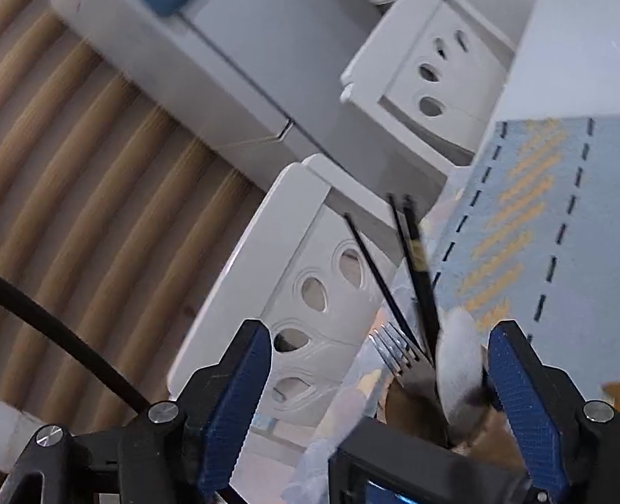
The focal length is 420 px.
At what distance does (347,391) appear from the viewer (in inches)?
17.55

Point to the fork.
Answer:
(405, 356)

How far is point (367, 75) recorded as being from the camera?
54.5 centimetres

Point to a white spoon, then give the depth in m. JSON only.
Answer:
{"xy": [459, 373], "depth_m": 0.191}

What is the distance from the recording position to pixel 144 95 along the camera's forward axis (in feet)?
4.417

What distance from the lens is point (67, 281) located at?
1.287m

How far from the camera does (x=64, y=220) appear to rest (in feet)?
4.137

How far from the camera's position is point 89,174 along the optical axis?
1.289 metres

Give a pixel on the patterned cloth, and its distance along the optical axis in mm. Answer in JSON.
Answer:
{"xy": [608, 231], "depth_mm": 316}

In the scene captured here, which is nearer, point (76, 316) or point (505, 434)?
point (505, 434)

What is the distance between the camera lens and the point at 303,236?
49.5 centimetres

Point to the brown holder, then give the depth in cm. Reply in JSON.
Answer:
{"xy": [415, 413], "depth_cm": 26.6}

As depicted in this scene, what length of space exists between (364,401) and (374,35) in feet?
1.635

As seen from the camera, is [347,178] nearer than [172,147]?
Yes

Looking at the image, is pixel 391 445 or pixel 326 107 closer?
pixel 391 445

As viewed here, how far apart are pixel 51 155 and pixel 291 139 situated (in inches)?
34.46

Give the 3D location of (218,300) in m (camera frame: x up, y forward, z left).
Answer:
(-0.054, 0.455, 0.103)

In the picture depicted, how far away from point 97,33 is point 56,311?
918 millimetres

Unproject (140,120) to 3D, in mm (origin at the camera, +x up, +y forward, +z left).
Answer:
(452, 1356, 622)

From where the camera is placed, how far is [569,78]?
447 millimetres

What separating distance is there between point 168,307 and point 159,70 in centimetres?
86.2
